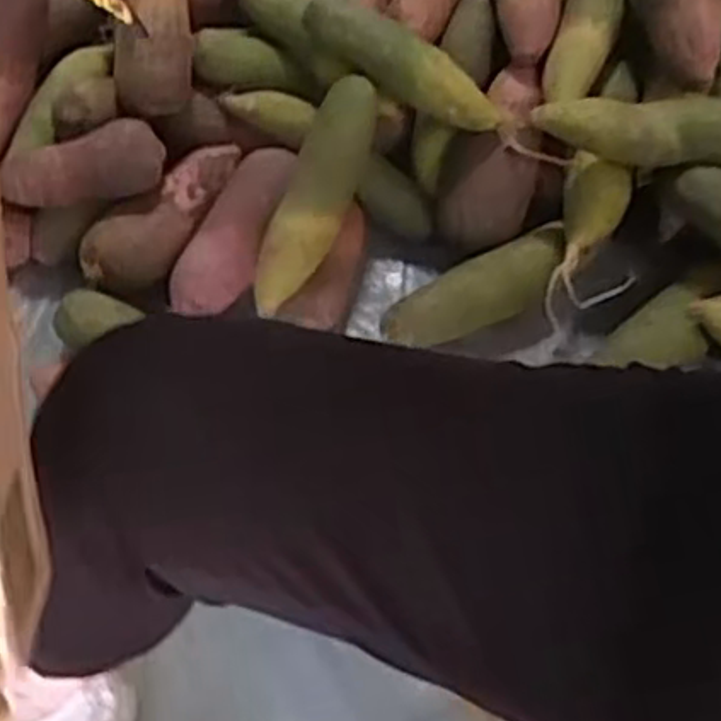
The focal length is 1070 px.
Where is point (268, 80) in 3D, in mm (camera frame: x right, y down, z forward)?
(-85, -258, 972)

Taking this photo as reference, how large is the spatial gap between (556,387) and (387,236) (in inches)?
17.69

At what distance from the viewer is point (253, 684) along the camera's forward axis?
854mm

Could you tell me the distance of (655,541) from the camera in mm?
510

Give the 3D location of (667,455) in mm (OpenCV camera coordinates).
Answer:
(145, 45, 527)

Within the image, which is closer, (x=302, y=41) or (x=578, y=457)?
(x=578, y=457)

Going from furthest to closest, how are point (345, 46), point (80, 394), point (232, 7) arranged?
1. point (232, 7)
2. point (345, 46)
3. point (80, 394)

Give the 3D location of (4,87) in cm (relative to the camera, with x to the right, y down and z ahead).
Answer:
(-33.6, -25.7, 97.4)

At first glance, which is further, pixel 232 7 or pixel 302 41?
pixel 232 7

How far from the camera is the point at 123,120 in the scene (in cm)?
92.0

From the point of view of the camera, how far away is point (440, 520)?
1.675 ft

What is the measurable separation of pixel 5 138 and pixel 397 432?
0.64 meters

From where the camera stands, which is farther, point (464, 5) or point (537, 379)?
point (464, 5)

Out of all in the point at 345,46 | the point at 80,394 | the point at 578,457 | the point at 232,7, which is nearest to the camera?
the point at 80,394

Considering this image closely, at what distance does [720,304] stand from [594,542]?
0.45 meters

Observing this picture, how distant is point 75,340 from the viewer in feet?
2.91

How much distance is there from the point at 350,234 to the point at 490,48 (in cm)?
22.0

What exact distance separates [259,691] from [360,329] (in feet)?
1.04

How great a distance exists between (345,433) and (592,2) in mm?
581

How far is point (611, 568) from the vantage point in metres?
0.51

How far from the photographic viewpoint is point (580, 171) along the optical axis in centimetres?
93.5

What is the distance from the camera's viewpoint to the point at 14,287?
36.78 inches

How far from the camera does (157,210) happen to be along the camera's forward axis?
0.93 m
